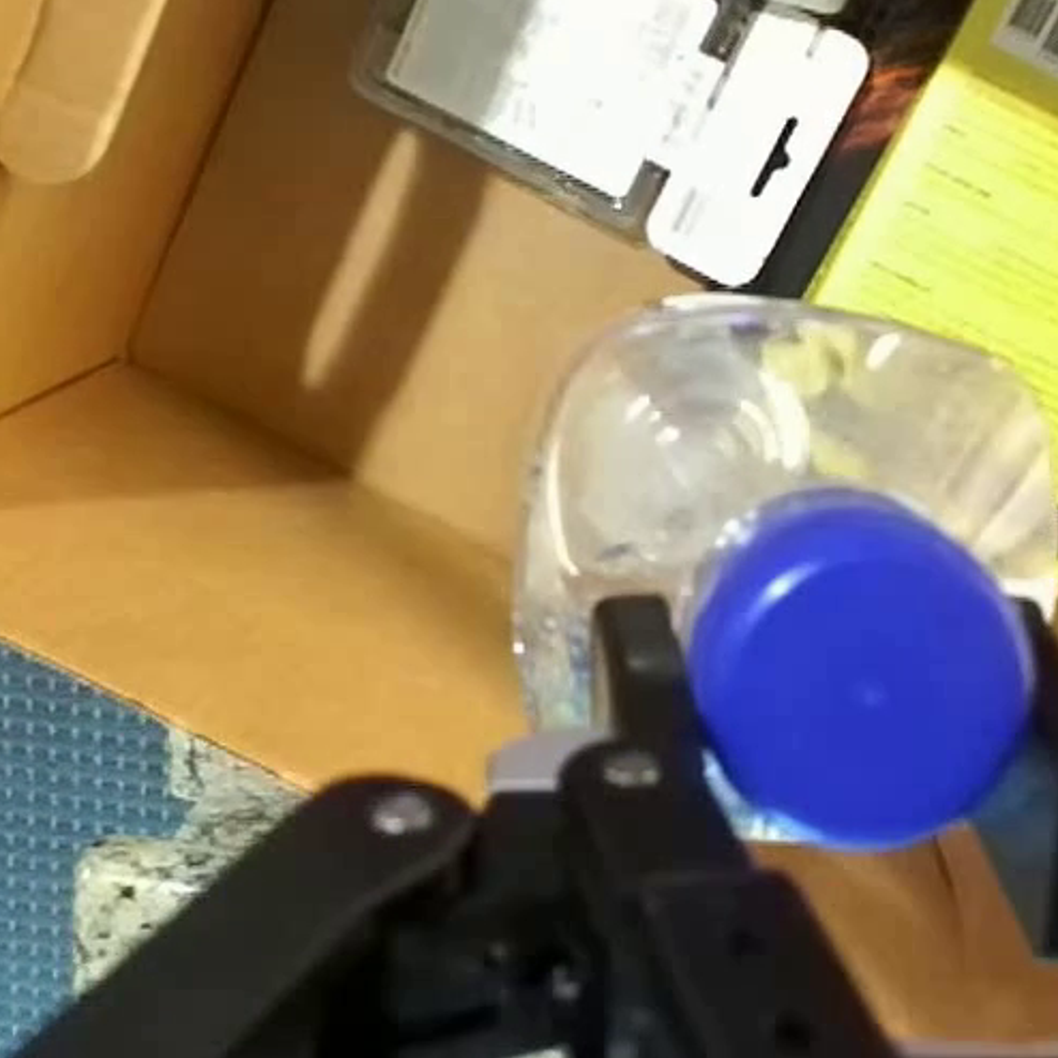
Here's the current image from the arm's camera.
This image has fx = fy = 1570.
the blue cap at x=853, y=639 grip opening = 31 millimeters
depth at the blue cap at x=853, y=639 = 141 millimeters
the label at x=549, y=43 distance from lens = 587 millimeters
